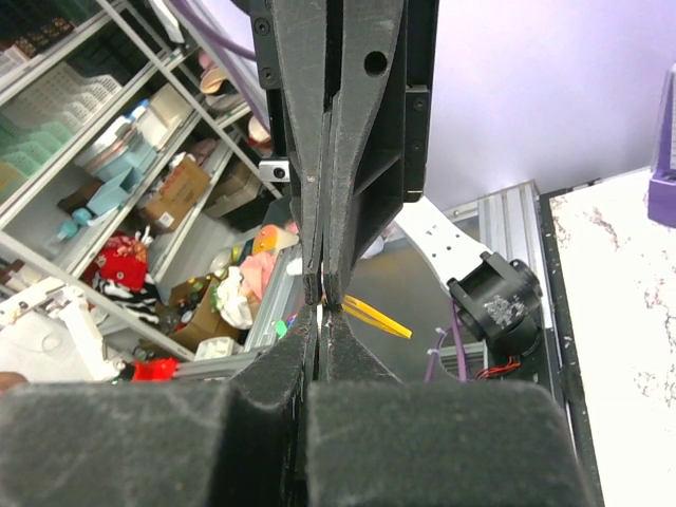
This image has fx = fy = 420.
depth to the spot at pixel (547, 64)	0.54 m
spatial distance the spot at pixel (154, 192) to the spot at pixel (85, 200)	0.33 m
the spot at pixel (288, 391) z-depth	0.07 m
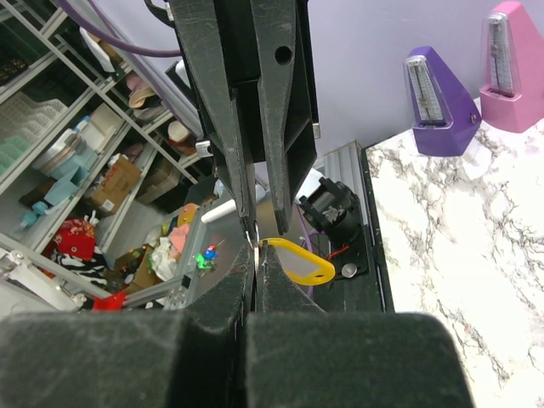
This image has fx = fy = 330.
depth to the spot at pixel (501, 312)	0.43 m
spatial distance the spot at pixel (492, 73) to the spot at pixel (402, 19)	0.20 m
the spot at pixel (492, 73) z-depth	0.57 m
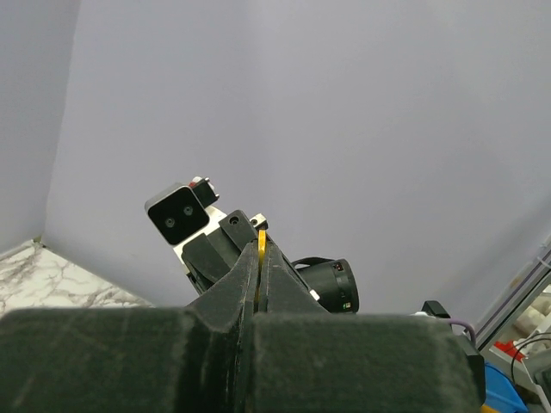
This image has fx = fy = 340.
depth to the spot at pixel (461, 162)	0.61 m
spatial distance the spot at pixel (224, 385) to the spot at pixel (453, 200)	0.68 m
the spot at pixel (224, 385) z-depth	0.06 m
